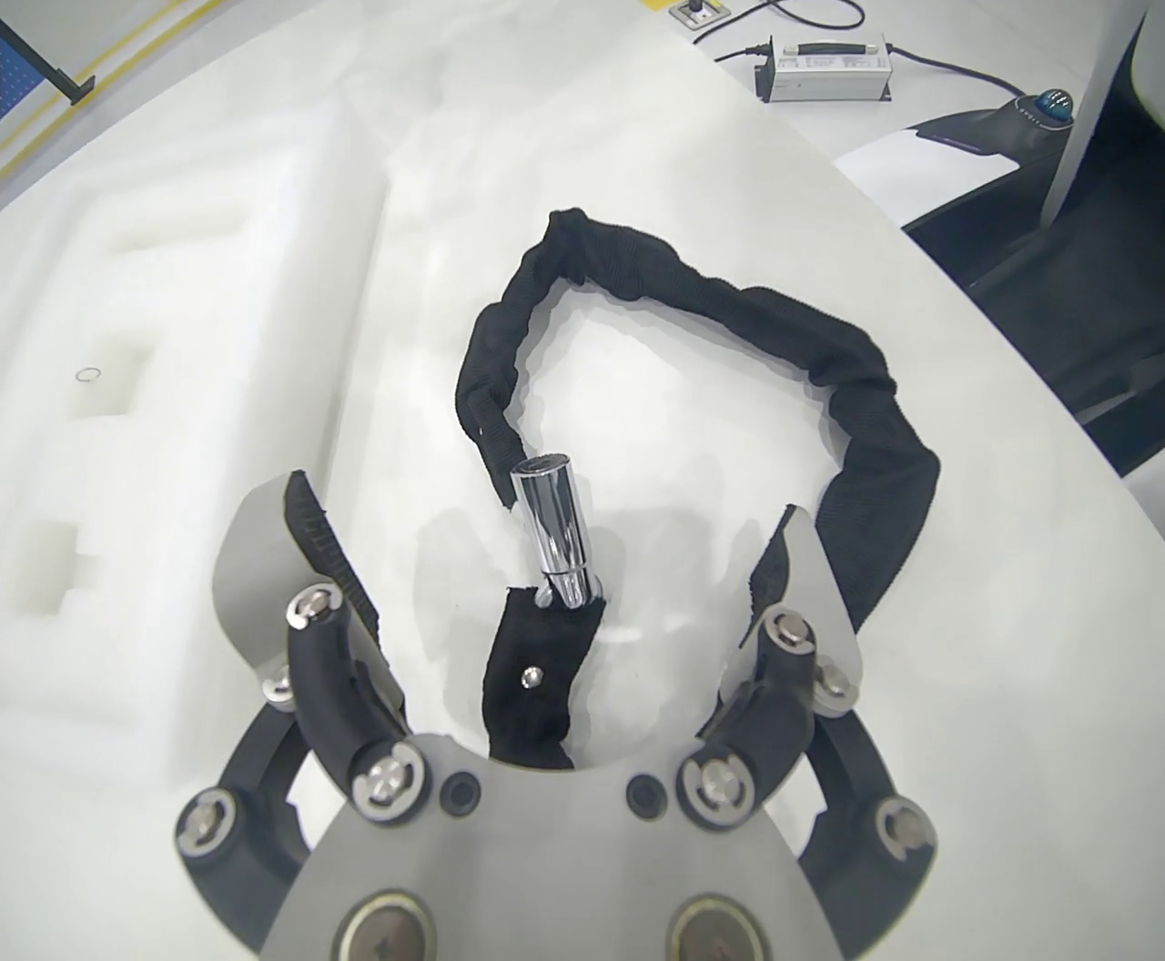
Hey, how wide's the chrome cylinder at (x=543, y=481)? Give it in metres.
0.017 metres.
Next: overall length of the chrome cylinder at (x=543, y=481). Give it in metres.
0.050 metres.
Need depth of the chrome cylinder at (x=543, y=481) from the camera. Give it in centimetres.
12.2 centimetres.
